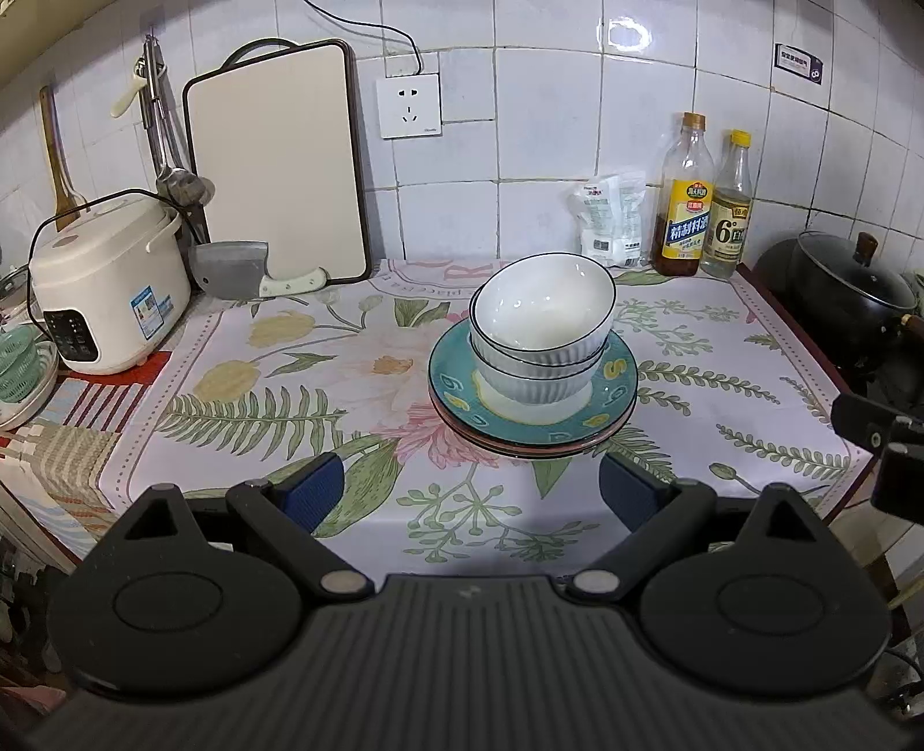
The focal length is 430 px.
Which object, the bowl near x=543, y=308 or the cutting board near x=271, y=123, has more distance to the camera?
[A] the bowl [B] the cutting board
B
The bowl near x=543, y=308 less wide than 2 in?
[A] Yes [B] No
B
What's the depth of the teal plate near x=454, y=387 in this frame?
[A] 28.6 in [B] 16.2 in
B
